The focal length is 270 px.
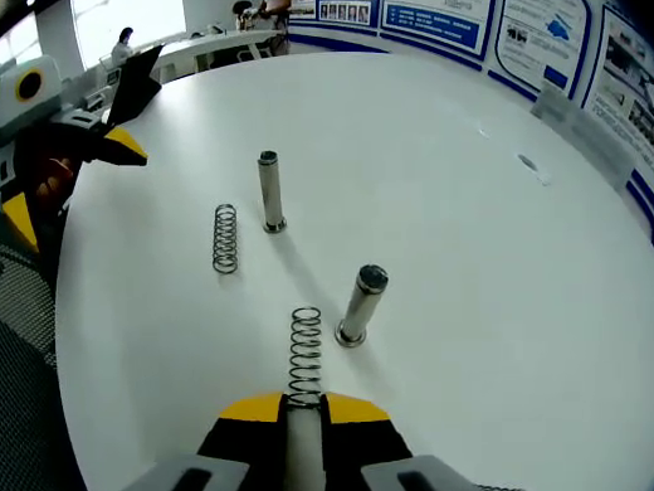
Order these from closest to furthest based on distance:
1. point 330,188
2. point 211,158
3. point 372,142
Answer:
1. point 330,188
2. point 211,158
3. point 372,142

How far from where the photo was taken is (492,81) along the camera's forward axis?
1.48 m

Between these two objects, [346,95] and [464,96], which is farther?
[464,96]

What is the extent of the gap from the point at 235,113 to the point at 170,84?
0.38 m

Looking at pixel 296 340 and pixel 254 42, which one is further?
pixel 254 42

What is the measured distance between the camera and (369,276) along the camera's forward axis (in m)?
0.09

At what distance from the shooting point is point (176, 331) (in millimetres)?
130

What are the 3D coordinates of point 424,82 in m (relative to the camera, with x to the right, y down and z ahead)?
(0.239, -0.393, 0.522)

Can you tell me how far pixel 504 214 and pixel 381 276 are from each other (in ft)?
0.69

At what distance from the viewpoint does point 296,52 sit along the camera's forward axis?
128.96 inches

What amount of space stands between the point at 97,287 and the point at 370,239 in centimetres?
20.6

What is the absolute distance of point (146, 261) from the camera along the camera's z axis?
0.16 meters

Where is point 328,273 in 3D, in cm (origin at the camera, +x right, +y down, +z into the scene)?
(0.1, 1.7, 16.3)

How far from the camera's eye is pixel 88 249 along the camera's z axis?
0.16 metres

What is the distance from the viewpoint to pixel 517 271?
0.18 metres

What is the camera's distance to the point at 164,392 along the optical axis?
0.349ft

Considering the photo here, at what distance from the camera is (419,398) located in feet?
0.39

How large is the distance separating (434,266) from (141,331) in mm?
196

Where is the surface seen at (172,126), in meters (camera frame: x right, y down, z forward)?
(-0.212, -0.174, 0.303)

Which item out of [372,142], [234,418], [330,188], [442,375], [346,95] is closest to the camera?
[234,418]

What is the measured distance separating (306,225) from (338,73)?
45.9cm

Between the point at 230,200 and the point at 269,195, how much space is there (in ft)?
0.20

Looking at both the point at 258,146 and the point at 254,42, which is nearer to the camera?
the point at 258,146
